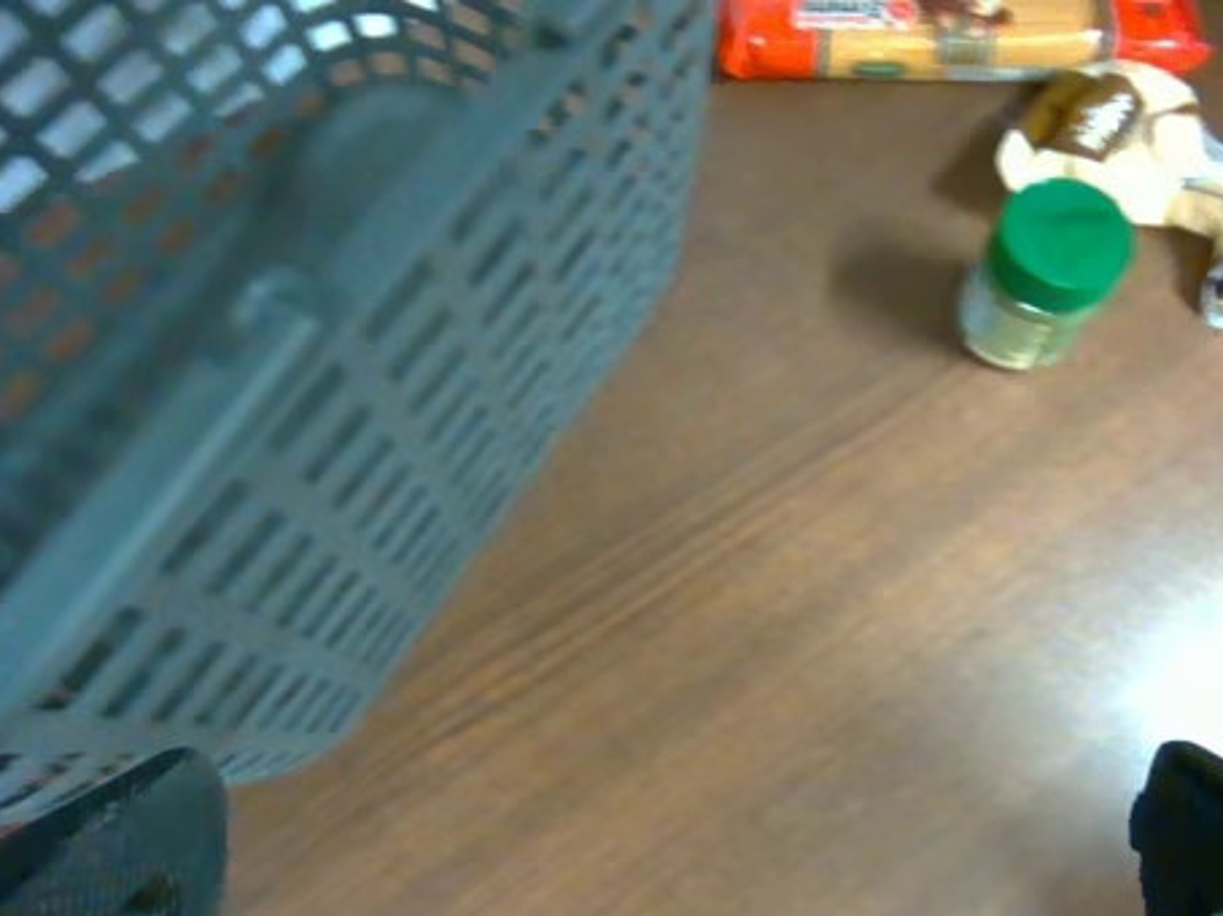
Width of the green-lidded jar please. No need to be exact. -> 6 cm
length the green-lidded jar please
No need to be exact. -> 10 cm
